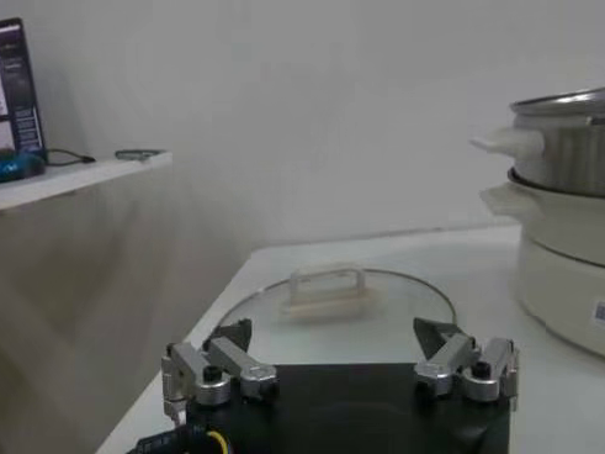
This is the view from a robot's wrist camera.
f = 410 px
- pixel (319, 334) depth value: 46.0 centimetres
- estimated depth of pixel (531, 416): 30.3 centimetres
- pixel (24, 111) camera distance: 73.2 centimetres
- true distance pixel (566, 63) to pixel (16, 407): 145.0 centimetres
- pixel (364, 327) or pixel (16, 407) farther away: pixel (16, 407)
